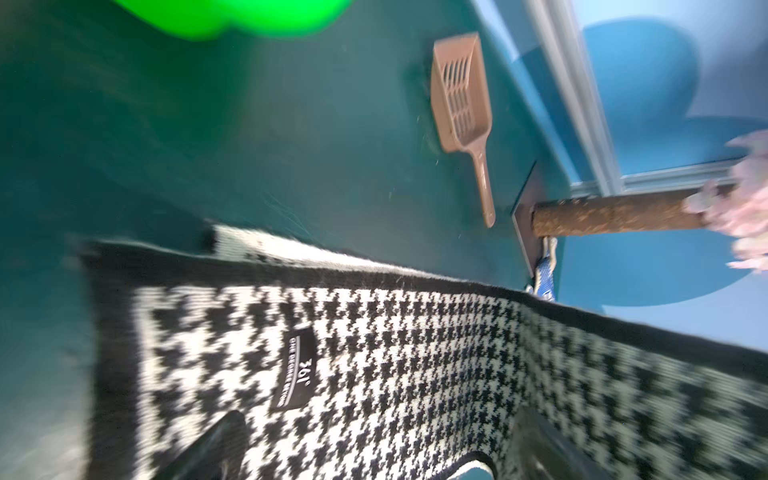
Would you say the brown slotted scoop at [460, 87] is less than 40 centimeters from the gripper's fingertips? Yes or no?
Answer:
Yes
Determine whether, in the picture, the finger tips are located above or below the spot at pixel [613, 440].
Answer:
Above
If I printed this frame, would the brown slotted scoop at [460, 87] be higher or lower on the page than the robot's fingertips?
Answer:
Higher
